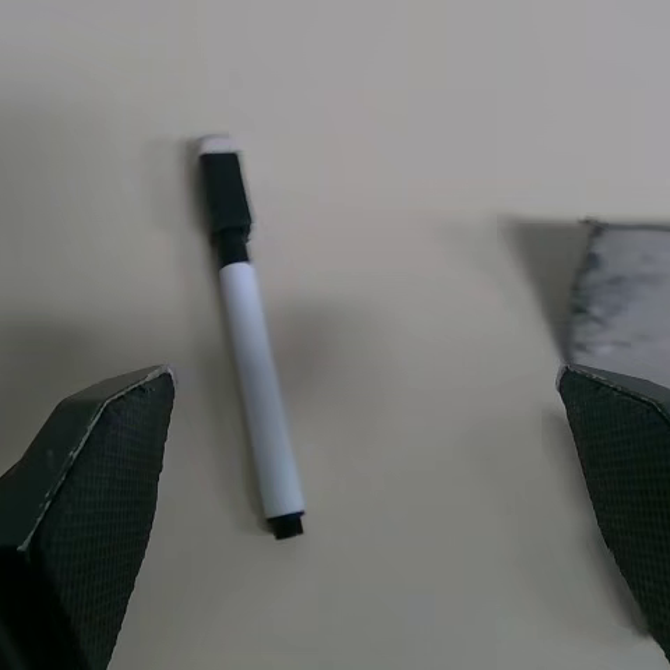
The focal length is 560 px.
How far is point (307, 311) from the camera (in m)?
0.16
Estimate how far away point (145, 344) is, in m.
0.14
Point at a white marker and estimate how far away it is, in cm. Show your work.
Position in the image: (221, 161)
Edge pixels: (214, 135), (288, 536)
Apparent size = sqrt((288 - 214)^2 + (536 - 135)^2) = 408 px
Real size ≈ 11.7 cm
Distance = focal length * real size / apparent size = 560 * 11.7 / 408 = 16.1 cm
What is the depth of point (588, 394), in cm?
9.0
